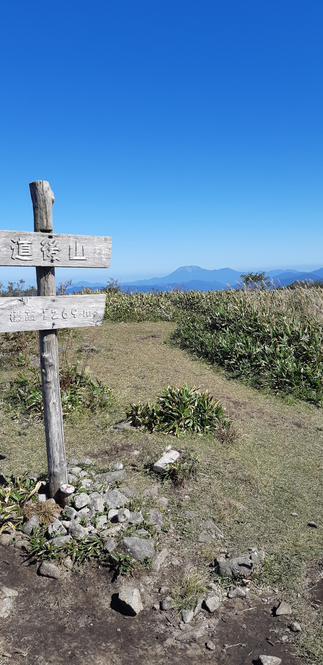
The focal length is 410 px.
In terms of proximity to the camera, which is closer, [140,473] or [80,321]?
[80,321]

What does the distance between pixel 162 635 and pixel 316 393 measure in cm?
573

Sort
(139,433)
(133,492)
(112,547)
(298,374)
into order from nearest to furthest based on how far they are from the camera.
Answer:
(112,547) < (133,492) < (139,433) < (298,374)

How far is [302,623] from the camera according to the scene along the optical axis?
306cm

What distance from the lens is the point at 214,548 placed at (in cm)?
374

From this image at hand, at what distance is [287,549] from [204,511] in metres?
0.86

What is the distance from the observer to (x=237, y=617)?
3.10 m

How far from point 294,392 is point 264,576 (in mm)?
4830

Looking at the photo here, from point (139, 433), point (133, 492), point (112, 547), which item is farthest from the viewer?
point (139, 433)

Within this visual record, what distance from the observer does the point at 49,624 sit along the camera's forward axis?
3.01 meters

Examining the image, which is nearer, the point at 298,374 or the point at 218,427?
the point at 218,427

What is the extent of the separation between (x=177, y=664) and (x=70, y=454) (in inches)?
112

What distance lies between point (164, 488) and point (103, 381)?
3530 mm

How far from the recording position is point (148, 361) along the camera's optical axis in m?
9.27

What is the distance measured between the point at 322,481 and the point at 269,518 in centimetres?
120

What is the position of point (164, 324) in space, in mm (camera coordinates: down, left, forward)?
(-254, -93, 13334)

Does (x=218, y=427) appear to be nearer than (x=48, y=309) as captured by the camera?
No

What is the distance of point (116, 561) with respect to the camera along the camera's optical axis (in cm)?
351

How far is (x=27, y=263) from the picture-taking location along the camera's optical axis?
11.8 feet

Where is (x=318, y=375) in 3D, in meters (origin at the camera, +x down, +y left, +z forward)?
(0.86, -3.08, 8.08)

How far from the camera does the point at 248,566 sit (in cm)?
347

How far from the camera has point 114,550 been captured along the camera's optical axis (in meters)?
3.56

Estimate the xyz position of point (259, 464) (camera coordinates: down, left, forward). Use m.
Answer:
(1.71, -1.26, 5.32)
